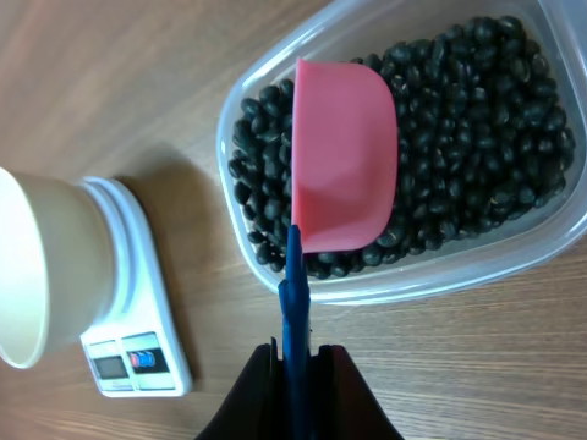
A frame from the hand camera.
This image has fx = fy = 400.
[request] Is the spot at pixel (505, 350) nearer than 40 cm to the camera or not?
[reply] Yes.
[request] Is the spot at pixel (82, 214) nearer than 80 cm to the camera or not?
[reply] Yes.
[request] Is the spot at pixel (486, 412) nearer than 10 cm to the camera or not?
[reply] No.
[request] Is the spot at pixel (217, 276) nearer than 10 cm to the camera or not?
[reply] No.
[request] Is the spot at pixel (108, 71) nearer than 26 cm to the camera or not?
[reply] No.
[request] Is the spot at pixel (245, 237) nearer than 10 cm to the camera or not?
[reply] No.
